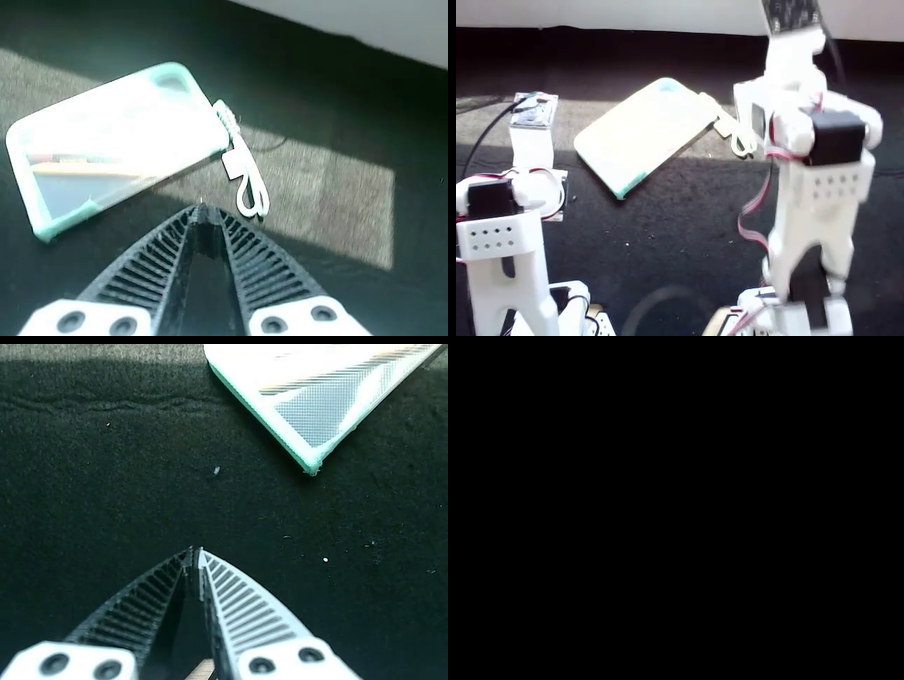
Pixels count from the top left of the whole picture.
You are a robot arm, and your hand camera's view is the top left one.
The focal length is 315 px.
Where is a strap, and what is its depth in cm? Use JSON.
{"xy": [245, 183], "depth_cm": 36.6}
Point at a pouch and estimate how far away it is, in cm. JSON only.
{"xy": [118, 143], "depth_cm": 36.7}
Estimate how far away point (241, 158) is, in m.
0.375
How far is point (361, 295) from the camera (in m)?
0.340
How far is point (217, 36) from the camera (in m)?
0.432
